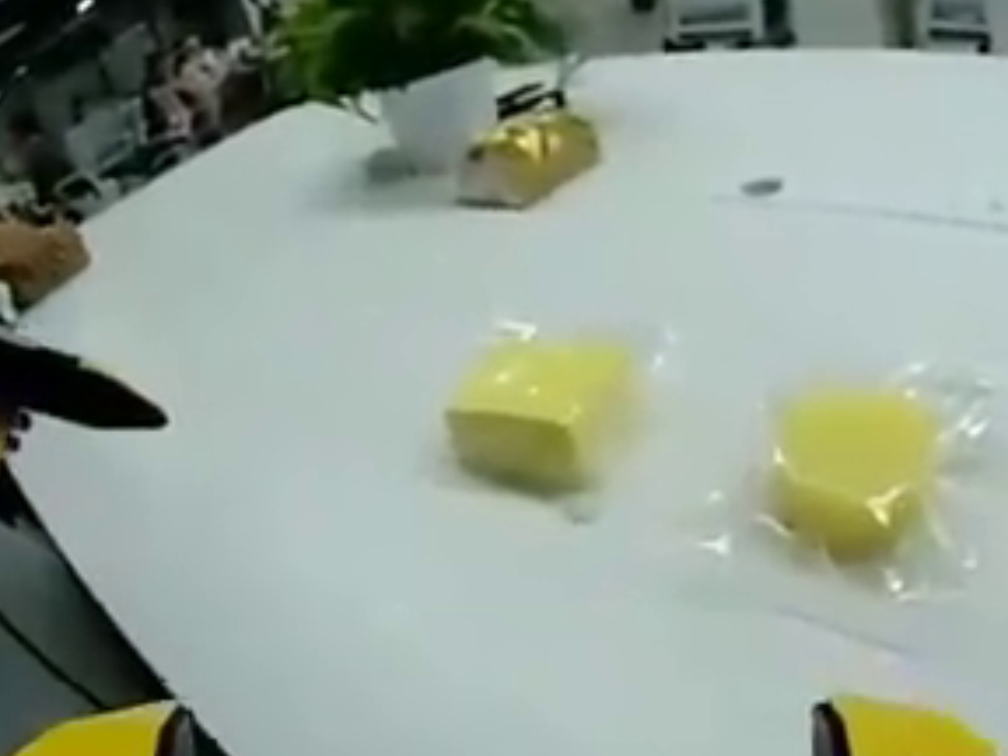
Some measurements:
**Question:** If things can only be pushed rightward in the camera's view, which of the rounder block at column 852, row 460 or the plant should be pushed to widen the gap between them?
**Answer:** the rounder block

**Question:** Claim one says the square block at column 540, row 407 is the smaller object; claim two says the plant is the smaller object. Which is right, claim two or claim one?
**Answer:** claim one

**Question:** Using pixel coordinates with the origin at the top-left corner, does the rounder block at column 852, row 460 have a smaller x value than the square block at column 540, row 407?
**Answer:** no

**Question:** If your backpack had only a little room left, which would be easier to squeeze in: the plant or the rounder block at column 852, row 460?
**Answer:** the rounder block

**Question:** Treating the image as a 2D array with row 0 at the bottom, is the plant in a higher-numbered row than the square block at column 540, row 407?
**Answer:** yes

